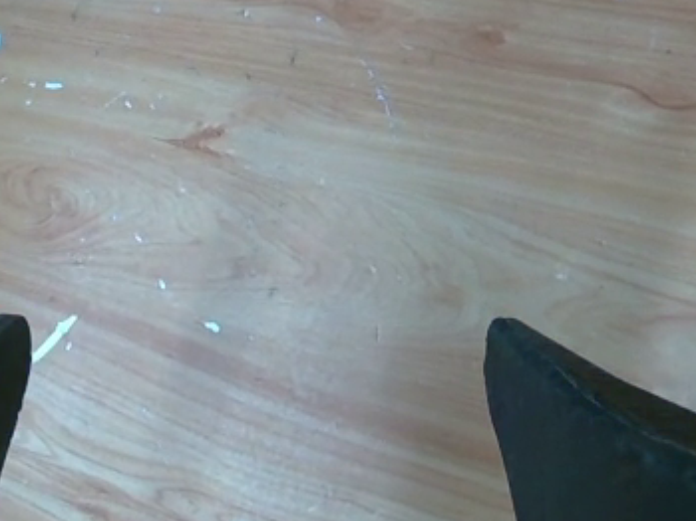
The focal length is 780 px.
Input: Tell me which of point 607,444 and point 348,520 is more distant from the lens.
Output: point 348,520
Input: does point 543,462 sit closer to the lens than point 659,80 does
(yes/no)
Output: yes
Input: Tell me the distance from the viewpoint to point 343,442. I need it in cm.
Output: 26.2
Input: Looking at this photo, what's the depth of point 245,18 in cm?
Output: 29.2
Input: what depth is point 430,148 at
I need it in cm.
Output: 26.7
